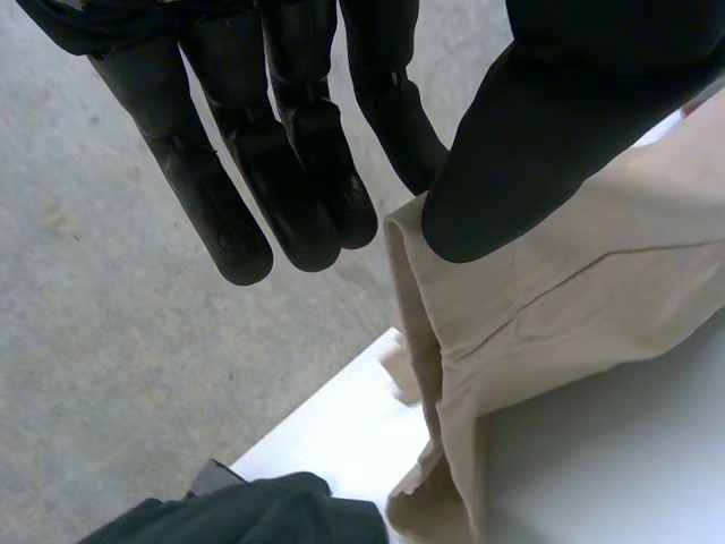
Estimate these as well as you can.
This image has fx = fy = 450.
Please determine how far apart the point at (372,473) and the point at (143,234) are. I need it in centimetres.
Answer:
around 44.3 cm
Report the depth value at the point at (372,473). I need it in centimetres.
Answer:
around 39.0 cm
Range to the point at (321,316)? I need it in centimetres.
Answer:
around 68.3 cm
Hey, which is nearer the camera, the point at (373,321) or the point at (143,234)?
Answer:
the point at (143,234)
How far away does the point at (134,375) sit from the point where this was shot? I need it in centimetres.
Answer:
around 60.0 cm
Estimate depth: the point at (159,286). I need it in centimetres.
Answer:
around 61.2 cm
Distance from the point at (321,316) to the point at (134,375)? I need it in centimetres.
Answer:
around 27.0 cm
